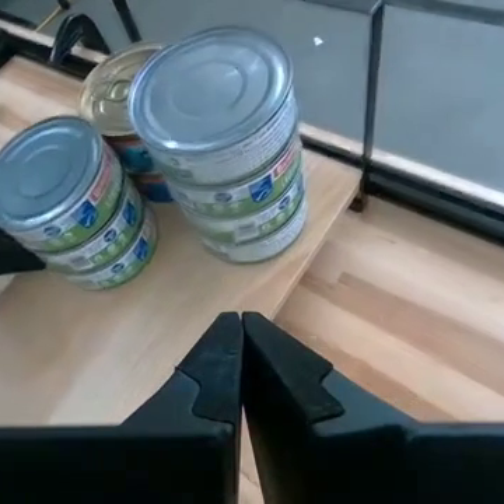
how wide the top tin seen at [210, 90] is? 3.3 inches
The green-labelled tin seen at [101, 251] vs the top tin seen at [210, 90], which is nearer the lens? the top tin
